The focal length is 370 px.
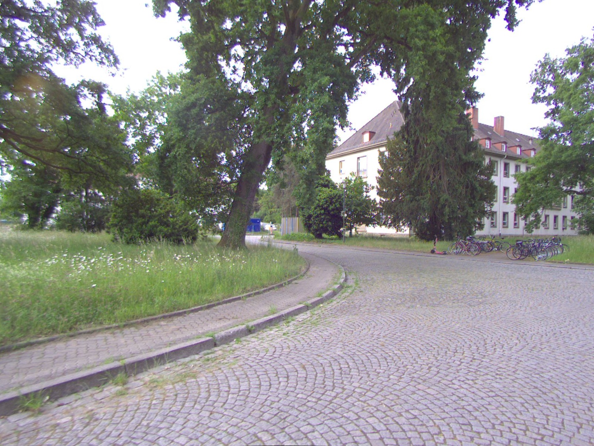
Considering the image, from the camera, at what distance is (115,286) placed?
241 inches

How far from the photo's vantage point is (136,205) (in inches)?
908

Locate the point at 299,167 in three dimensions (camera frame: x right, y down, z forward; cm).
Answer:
(7, -175, 1204)

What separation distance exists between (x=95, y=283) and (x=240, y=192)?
38.5 ft

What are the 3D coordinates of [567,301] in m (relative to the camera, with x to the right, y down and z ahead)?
(5.76, 1.61, 7.96)

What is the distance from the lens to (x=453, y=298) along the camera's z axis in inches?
321

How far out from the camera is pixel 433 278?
10909 millimetres

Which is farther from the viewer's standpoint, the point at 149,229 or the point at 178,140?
the point at 149,229

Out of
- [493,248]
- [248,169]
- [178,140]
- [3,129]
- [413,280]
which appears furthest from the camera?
[493,248]

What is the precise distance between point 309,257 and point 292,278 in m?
6.97

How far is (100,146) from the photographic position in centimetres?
1943

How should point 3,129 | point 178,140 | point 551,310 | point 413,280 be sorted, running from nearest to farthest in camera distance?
point 551,310, point 413,280, point 178,140, point 3,129

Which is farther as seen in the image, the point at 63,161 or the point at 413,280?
the point at 63,161

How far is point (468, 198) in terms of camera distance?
95.5 ft

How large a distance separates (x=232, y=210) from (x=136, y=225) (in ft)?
25.1

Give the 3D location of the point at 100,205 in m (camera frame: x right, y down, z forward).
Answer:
(-20.50, -1.79, 37.66)

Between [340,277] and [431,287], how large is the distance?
2585 millimetres

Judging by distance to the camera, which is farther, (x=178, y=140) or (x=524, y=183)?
(x=524, y=183)

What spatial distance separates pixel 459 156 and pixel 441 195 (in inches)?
126

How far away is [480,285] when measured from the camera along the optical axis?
9.78 metres

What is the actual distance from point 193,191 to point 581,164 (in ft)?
118

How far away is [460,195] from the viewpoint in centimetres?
2967

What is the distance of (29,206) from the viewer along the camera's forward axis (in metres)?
39.8
